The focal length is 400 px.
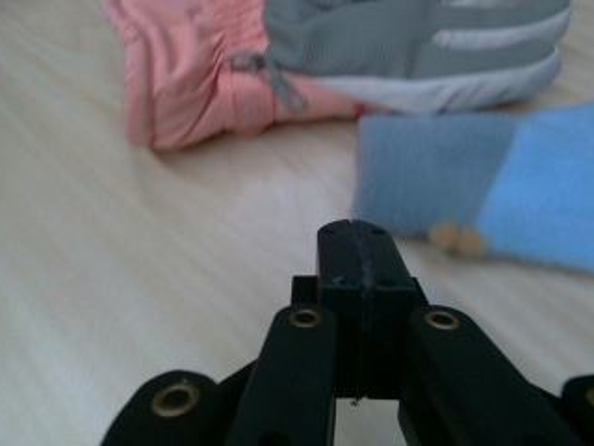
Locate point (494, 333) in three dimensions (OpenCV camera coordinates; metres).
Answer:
(0.068, 0.038, 0.136)

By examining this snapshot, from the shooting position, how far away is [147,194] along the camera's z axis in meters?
0.18

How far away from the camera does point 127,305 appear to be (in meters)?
0.15

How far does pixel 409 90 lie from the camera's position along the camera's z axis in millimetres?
176

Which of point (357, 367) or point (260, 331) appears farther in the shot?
point (260, 331)

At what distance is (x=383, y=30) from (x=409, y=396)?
161 mm

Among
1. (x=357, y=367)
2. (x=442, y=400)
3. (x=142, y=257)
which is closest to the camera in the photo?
(x=442, y=400)

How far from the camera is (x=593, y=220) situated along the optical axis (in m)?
0.15

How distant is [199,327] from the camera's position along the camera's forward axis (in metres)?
0.15

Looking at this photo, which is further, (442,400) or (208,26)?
(208,26)

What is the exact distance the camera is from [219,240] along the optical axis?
0.536 ft

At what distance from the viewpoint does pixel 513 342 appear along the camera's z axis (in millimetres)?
134

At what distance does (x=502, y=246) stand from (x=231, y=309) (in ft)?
0.34

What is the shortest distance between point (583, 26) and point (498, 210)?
13.3 centimetres

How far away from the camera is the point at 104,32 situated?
0.24 metres

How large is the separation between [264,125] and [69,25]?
0.515ft

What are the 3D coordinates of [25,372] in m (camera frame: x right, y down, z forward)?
(-0.096, 0.053, 0.144)
